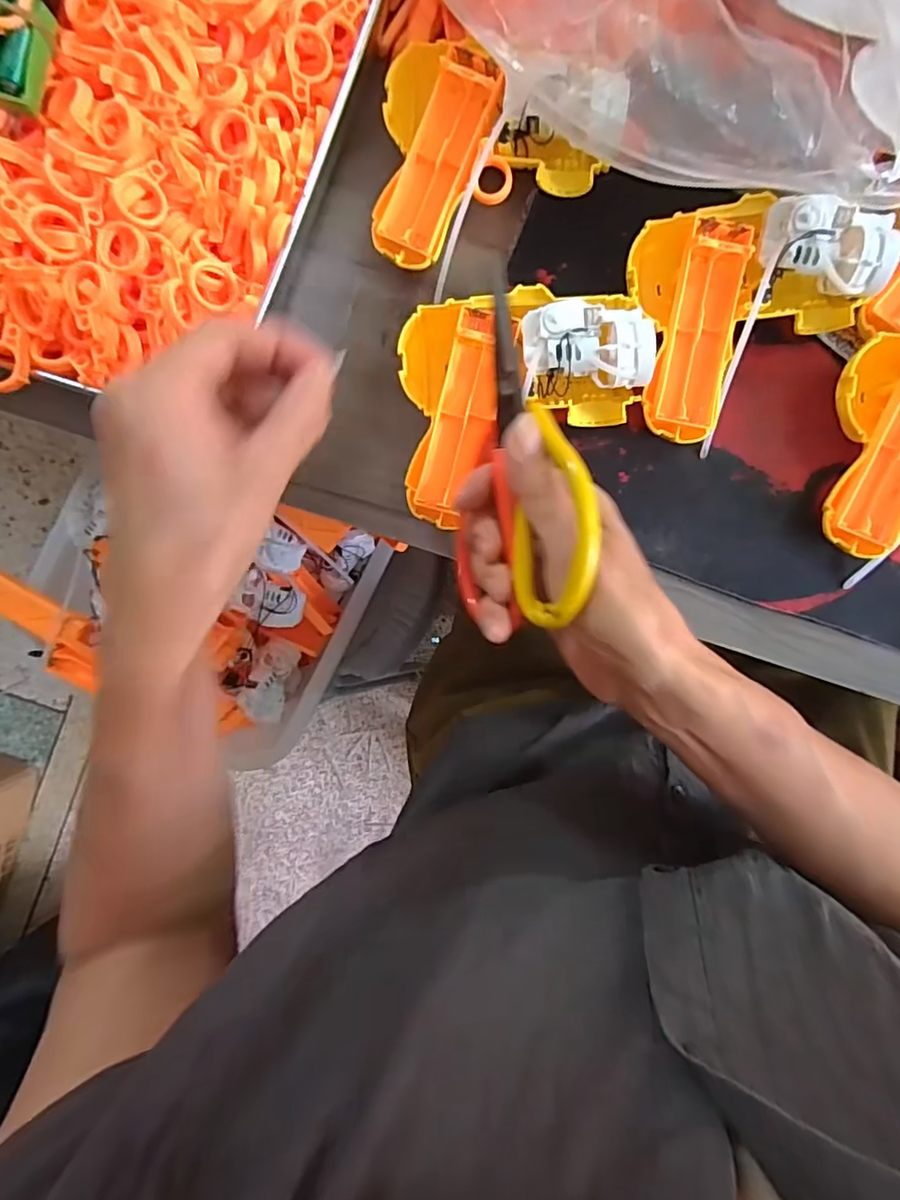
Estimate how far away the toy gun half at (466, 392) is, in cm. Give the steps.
Opposite edges: (398, 371), (653, 371)
Actual size across the line of sight ≈ 14.0 cm
Apparent size = 653 - 398 = 255 px
Focal length ≈ 570 px
Depth = focal length · actual size / apparent size = 570 · 14.0 / 255 = 31.3 cm
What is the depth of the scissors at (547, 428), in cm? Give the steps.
Opposite edges: (503, 260), (460, 594)
Actual size across the line of sight ≈ 14.6 cm
Apparent size = √((503 - 460)² + (594 - 260)²) = 337 px
Depth = focal length · actual size / apparent size = 570 · 14.6 / 337 = 24.7 cm
